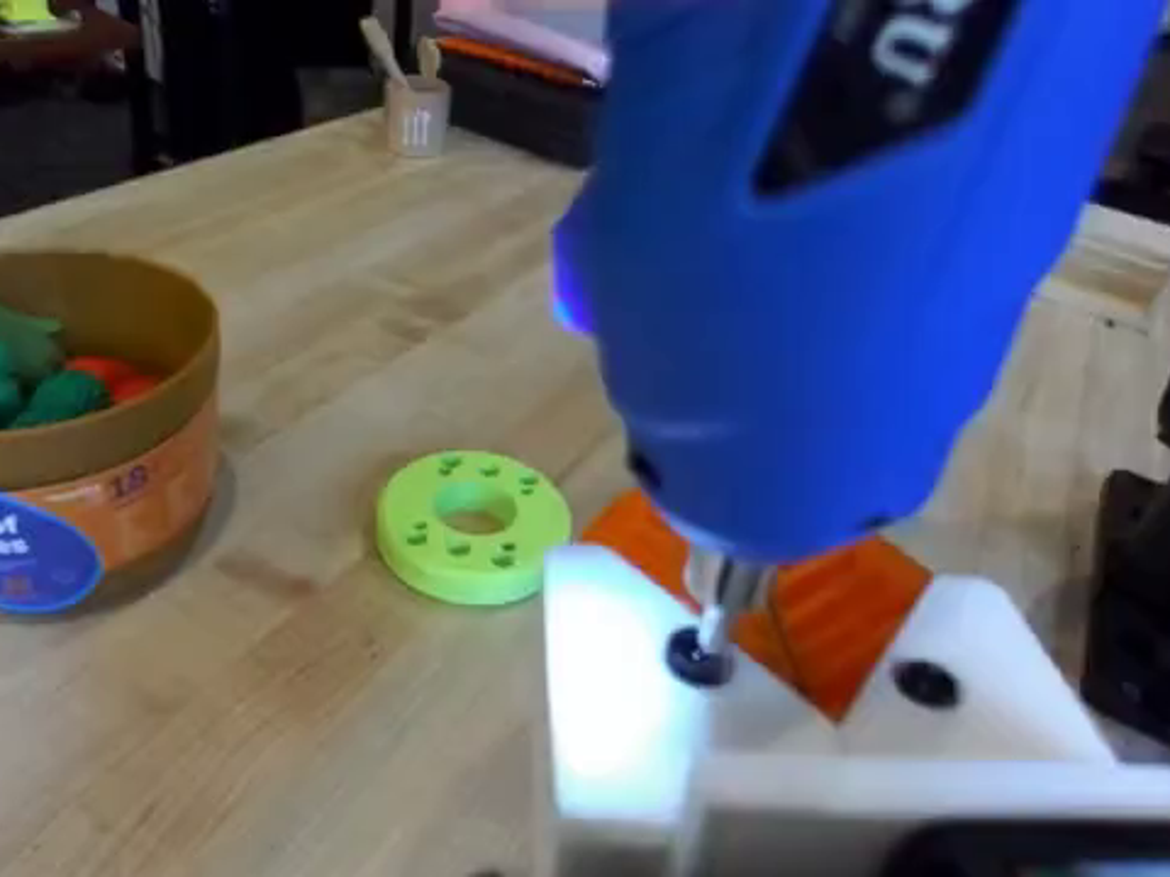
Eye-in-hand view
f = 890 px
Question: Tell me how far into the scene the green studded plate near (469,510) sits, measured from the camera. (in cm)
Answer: 41.7

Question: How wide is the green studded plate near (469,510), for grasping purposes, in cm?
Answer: 8.6

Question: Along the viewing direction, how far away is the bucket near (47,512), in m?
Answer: 0.307

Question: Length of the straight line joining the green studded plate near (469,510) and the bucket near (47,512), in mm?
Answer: 180

